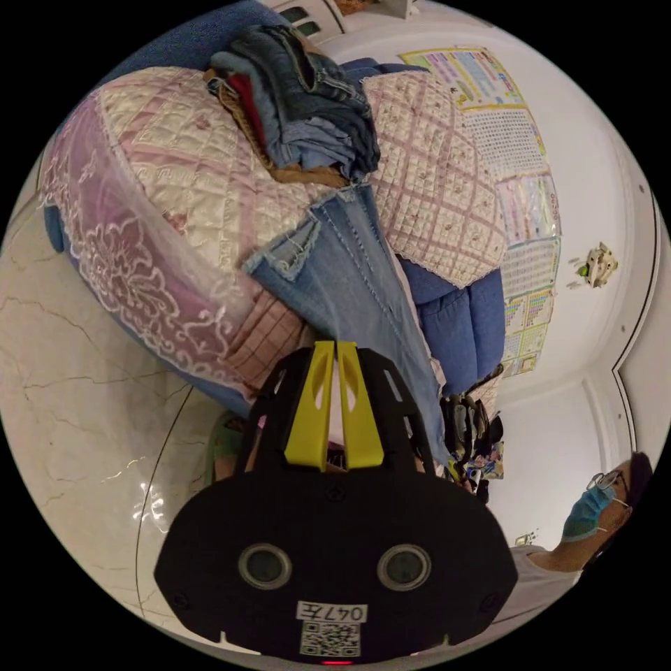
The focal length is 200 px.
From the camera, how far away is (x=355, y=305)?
1.373 ft

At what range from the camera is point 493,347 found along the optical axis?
59.27 inches

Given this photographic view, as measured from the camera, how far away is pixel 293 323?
0.848ft

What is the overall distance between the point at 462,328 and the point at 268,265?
1.460 meters

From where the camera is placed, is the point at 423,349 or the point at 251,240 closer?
the point at 251,240

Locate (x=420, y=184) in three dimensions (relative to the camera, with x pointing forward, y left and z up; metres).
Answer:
(0.684, -0.373, 0.713)

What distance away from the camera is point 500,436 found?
248.7 centimetres

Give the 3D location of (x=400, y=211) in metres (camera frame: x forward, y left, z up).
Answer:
(0.774, -0.289, 0.599)

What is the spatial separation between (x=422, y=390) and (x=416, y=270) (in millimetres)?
638

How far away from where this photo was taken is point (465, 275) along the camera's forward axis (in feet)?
3.308

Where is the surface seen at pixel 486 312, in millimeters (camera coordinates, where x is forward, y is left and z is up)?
(1260, -1136, 213)

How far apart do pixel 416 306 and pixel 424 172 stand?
0.834m

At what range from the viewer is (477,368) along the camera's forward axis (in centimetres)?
169.2

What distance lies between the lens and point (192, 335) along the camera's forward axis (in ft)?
0.663

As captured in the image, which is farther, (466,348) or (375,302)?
(466,348)

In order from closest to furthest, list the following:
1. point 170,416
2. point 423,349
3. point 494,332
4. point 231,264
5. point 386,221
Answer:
point 231,264
point 170,416
point 386,221
point 423,349
point 494,332

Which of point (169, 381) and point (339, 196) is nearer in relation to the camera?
point (339, 196)

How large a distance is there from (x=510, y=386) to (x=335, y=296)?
3826 mm

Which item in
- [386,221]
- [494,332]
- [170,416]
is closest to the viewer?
[170,416]

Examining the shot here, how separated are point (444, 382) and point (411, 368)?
1077mm

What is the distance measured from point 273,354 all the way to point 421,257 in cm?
97.7

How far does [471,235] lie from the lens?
0.845 metres

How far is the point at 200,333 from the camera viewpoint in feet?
0.662
